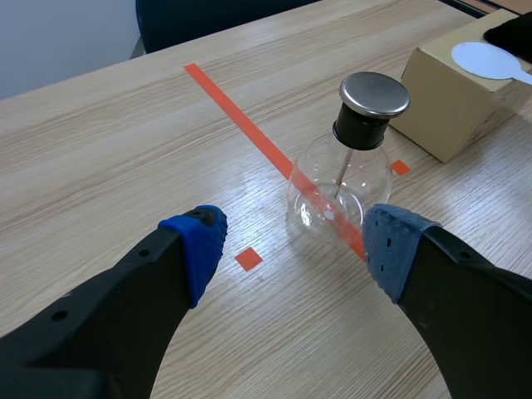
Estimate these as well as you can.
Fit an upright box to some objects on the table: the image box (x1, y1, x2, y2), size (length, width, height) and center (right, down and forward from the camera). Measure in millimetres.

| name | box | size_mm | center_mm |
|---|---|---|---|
| clear glass bottle | [288, 72, 410, 244] | [85, 57, 154] | [65, -22, 281] |

